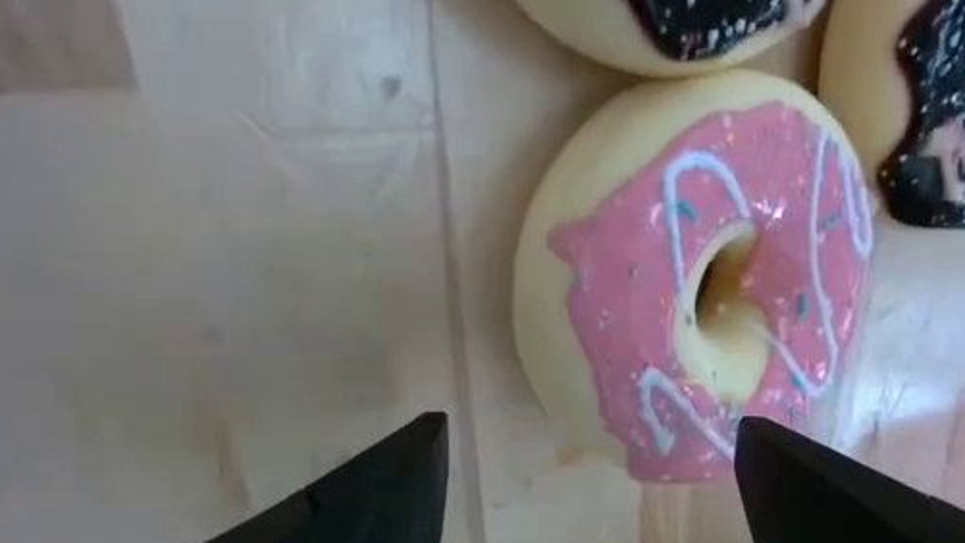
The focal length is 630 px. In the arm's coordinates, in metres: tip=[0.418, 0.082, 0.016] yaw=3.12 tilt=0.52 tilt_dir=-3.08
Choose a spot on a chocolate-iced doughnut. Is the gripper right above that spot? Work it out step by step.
Chocolate-iced doughnut: at (952, 87)
Spot straight below the gripper: (585, 431)
Offset right in the image: about 0.086 m
Offset up in the image: about 0.060 m
Image right, in the arm's axes = (cos(yaw), sin(yaw)) = (cos(3.12), sin(3.12)) = (-1.000, 0.022)
Image up, in the arm's axes = (-sin(yaw), cos(yaw)) = (-0.022, -1.000)
Move = offset right * image right + offset up * image up = 0.086 * (-1.000, 0.022) + 0.060 * (-0.022, -1.000) = (-0.087, -0.058) m
Goal = tip + move = (0.418, 0.082) + (-0.087, -0.058) = (0.331, 0.024) m
Length of the move = sqrt((-0.087)^2 + (-0.058)^2) = 0.105 m
Lined up (within 0.02 m)? 0.105 >= 0.02, so no
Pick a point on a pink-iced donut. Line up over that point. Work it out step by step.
Pink-iced donut: at (696, 245)
Spot straight below the gripper: (585, 431)
Offset right in the image: about 0.018 m
Offset up in the image: about 0.032 m
Image right, in the arm's axes = (cos(yaw), sin(yaw)) = (cos(3.12), sin(3.12)) = (-1.000, 0.022)
Image up, in the arm's axes = (-sin(yaw), cos(yaw)) = (-0.022, -1.000)
Move = offset right * image right + offset up * image up = 0.018 * (-1.000, 0.022) + 0.032 * (-0.022, -1.000) = (-0.019, -0.032) m
Goal = tip + move = (0.418, 0.082) + (-0.019, -0.032) = (0.399, 0.050) m
Length of the move = sqrt((-0.019)^2 + (-0.032)^2) = 0.037 m
Lined up before the move (within 0.02 m)? 0.037 >= 0.02, so no
